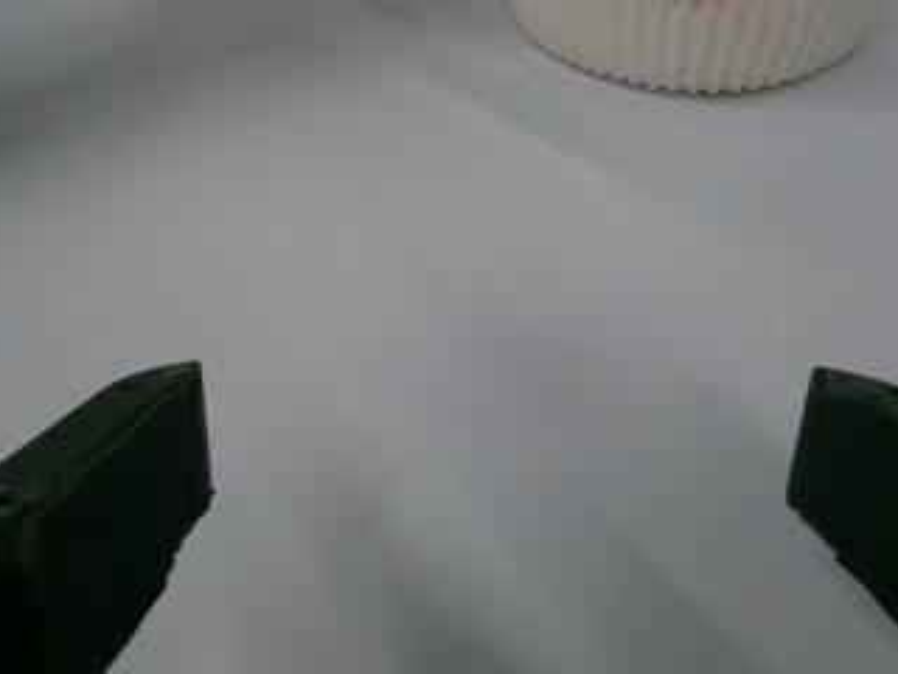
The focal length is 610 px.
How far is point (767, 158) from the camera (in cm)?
19.8
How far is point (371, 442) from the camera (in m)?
0.15
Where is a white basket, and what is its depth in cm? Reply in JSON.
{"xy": [680, 46], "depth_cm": 21.0}
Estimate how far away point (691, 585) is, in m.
0.12
